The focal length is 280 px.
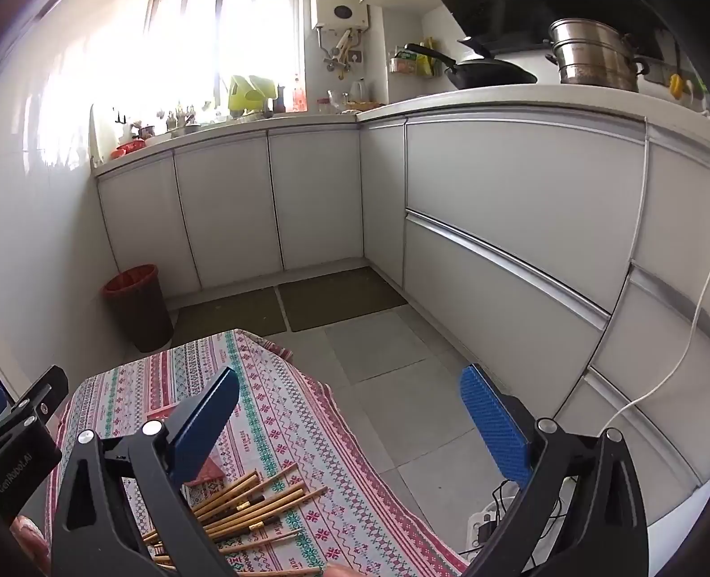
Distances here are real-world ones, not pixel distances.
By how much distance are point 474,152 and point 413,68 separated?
1.04 meters

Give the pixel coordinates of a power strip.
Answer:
(474, 523)

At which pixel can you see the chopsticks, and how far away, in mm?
(248, 507), 248 mm

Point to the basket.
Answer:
(205, 472)

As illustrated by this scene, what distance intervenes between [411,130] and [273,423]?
84.6cm

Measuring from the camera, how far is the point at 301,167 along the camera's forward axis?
3.502 ft

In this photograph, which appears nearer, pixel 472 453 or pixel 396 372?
pixel 472 453

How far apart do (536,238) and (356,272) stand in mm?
1013

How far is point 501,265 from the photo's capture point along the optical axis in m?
0.56

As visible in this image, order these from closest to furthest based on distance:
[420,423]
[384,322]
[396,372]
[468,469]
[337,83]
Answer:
[468,469]
[420,423]
[396,372]
[384,322]
[337,83]

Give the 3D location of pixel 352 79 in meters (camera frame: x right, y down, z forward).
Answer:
(-0.006, -1.311, 1.367)

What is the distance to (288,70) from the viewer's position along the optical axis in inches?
49.93

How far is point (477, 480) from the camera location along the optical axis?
1.545 ft

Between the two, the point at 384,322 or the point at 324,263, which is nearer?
the point at 384,322

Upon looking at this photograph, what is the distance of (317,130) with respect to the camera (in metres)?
1.02

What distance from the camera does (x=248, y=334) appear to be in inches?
23.53

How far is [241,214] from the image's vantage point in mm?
1061

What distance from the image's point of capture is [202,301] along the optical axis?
1.18 m

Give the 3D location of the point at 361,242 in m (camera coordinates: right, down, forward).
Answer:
(0.030, -0.226, 1.341)

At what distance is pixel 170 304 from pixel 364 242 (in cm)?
100.0
